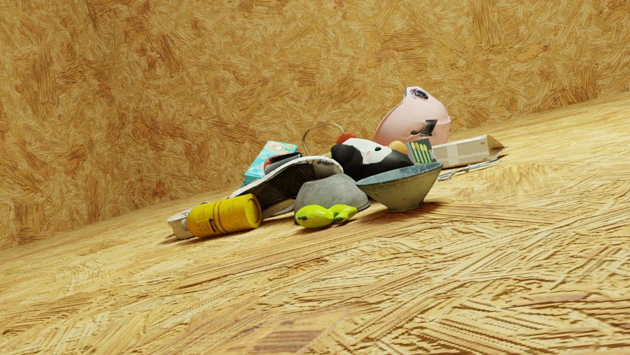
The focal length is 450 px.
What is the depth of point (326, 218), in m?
0.712
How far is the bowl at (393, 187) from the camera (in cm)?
70.0
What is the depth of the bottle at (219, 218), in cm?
92.0
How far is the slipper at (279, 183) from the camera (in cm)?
92.9
